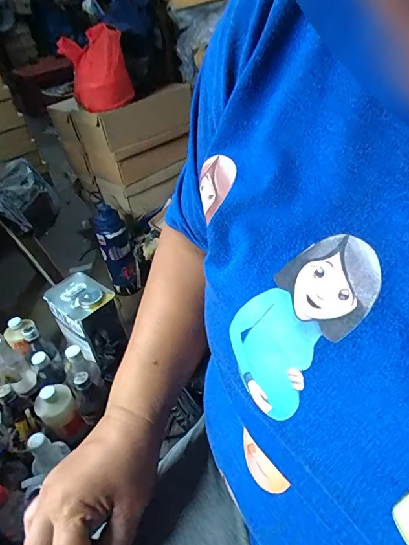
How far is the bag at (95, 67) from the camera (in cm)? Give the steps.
Edges: (89, 27), (118, 108)
True size ≈ 21.8 cm
Size in the image = √((118 - 89)² + (108 - 27)²) = 86 px
Focal length ≈ 370 px
Depth = focal length · true size / size in the image = 370 · 21.8 / 86 = 93.8 cm
